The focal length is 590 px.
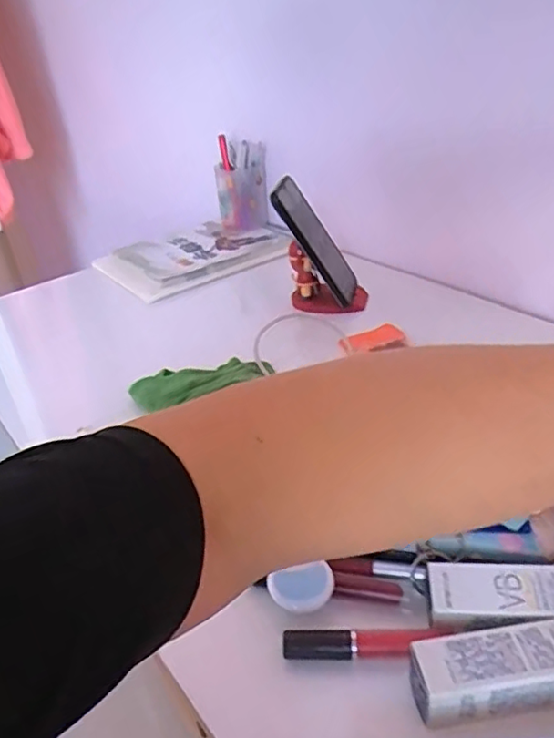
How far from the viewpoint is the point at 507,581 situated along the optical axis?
1.112 feet

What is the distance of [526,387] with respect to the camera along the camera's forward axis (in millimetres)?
208

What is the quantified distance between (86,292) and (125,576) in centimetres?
71.5

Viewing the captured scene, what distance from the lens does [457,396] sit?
0.215m

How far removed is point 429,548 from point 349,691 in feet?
0.317

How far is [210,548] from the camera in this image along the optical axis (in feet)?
0.720

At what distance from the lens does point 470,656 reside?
0.306 meters

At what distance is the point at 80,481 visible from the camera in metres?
0.212

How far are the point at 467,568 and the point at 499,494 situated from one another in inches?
6.02

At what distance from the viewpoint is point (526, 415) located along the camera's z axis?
0.681 ft

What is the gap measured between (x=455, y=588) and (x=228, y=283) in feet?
2.214

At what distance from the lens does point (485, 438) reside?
8.30 inches

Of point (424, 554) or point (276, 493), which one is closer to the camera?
point (276, 493)

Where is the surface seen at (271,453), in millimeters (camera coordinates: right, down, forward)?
(-2, 32, 220)

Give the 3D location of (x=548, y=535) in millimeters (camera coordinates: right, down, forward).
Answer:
(167, 103, 363)

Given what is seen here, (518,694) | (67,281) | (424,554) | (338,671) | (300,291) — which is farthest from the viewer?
(67,281)

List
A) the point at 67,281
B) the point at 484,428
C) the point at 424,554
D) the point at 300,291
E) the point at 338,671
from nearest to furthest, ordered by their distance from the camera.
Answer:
the point at 484,428 → the point at 338,671 → the point at 424,554 → the point at 300,291 → the point at 67,281

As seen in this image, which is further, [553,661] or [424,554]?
[424,554]

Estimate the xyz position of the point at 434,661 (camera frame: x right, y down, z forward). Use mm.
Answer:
(82, 152, 306)

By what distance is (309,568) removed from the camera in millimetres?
371

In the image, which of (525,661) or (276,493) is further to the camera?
(525,661)

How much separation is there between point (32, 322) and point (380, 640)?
0.772m

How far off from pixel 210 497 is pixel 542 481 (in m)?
0.120
